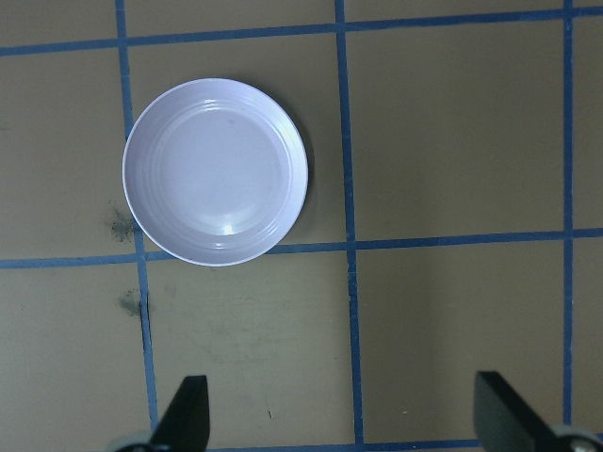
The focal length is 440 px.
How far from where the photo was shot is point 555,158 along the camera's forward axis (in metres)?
0.473

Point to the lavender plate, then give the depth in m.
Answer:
(216, 171), 0.484 m

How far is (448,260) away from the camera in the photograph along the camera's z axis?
48.6cm

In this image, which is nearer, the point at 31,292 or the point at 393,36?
the point at 393,36

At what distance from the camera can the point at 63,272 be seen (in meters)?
0.501

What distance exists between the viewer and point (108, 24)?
0.476 meters

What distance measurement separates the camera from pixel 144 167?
0.476 m

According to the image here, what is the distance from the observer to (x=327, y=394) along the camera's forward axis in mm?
504

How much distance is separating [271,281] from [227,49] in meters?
0.260

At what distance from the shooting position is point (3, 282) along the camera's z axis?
19.86 inches

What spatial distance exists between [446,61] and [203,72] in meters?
0.263

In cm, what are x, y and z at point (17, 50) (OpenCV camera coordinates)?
(-32.3, -19.3, 48.2)

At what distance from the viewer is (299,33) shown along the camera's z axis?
47.0cm

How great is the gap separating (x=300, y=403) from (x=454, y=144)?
342 mm

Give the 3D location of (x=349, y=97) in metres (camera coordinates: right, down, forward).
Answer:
(0.046, -0.137, 0.475)

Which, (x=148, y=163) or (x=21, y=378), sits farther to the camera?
(x=21, y=378)

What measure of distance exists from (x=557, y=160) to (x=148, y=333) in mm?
498

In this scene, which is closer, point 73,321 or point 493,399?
point 493,399
